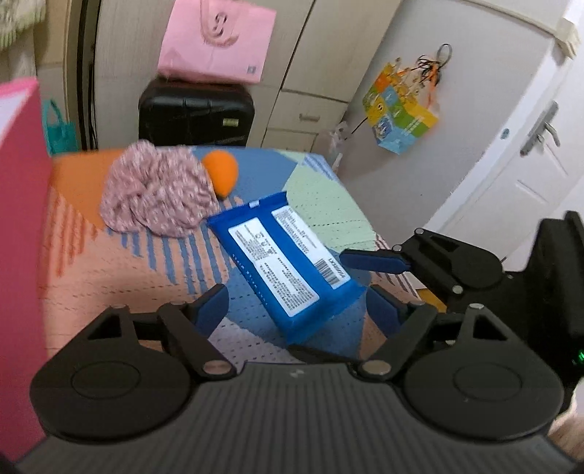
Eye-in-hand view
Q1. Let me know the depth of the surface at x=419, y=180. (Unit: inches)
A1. approximately 31.9 inches

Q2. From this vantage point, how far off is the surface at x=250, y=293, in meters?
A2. approximately 0.210 meters

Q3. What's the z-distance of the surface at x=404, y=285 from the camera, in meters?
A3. approximately 0.282 meters

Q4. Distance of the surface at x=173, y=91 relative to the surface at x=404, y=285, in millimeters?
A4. approximately 744 millimeters

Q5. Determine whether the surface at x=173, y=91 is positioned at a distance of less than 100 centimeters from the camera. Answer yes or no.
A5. yes

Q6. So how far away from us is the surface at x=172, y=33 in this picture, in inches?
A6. approximately 22.1 inches

